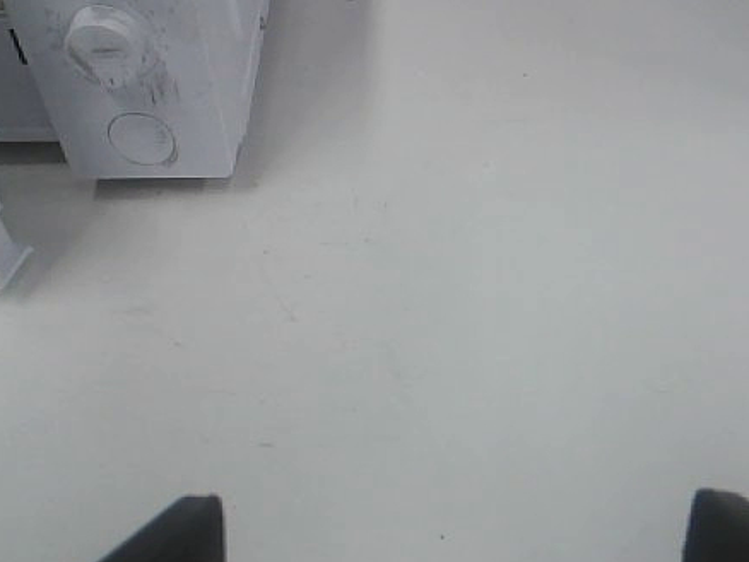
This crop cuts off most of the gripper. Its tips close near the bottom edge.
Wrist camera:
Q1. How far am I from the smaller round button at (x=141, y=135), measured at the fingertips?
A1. 425mm.

